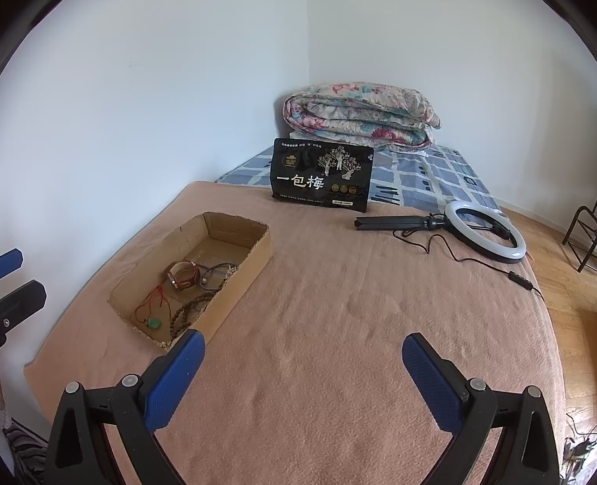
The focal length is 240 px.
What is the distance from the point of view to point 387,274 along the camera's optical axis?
1.257 feet

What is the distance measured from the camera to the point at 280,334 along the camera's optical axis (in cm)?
30.2

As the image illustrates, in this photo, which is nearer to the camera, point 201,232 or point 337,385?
point 337,385

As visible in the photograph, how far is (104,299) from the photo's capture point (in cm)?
34.6

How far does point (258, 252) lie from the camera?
0.366 m

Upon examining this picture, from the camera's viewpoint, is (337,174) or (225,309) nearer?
(225,309)

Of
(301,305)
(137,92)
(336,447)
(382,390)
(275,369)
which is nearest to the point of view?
(336,447)

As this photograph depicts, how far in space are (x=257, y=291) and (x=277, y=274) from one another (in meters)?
0.047

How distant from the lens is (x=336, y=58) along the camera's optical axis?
46.72 inches

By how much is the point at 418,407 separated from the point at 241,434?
0.680ft

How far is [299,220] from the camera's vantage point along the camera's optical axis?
20.54 inches

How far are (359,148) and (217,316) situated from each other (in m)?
0.436

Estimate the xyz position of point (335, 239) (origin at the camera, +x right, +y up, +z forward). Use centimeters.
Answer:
(7.2, 0.6, 46.4)

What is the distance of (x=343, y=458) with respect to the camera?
0.168m

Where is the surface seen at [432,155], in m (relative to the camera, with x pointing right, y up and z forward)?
(0.690, 0.467, 1.042)

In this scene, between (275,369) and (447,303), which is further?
(447,303)

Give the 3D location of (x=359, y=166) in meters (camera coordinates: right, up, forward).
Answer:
(0.135, 0.172, 0.508)

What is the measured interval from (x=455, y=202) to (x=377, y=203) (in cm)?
23.2

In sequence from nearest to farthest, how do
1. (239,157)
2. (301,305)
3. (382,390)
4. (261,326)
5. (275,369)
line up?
(382,390) < (275,369) < (261,326) < (301,305) < (239,157)

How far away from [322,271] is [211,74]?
2.423ft

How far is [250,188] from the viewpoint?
2.155ft

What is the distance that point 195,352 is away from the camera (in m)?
0.094

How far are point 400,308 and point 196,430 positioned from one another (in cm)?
32.6
